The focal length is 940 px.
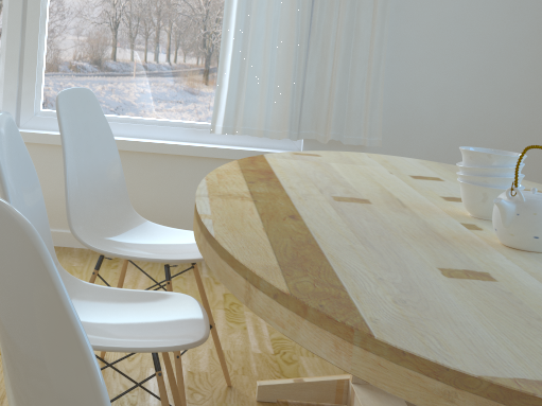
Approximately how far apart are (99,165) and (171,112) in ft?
5.34

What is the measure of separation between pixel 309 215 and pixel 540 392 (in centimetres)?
96

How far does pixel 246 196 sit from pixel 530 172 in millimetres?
2682

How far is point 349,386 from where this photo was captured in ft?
9.58

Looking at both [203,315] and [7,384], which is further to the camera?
[203,315]

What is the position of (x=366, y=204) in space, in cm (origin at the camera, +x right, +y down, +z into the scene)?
(23, 0, 230)

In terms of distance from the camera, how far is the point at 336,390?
9.63 feet

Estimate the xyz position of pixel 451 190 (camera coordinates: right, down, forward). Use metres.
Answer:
(0.49, -0.04, 2.64)

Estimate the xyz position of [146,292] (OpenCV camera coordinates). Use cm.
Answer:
(-30, 21, 227)

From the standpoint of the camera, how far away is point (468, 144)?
4544mm

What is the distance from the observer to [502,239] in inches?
78.1

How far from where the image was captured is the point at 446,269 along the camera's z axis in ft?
5.71

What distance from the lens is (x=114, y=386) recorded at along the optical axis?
2.89 meters

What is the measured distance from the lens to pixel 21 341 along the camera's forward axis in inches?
44.3

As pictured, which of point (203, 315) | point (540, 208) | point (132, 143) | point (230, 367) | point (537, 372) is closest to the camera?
point (537, 372)

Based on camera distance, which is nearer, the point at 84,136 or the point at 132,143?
the point at 84,136

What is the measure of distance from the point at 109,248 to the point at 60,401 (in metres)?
1.61

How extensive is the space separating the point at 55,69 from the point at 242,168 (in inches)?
79.7

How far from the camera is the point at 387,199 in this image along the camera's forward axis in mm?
2393

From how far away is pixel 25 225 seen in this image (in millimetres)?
1036

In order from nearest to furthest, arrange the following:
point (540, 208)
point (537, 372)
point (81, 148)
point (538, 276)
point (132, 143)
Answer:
point (537, 372) < point (538, 276) < point (540, 208) < point (81, 148) < point (132, 143)

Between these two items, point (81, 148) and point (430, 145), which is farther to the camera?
point (430, 145)

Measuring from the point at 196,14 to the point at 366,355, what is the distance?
3.28m
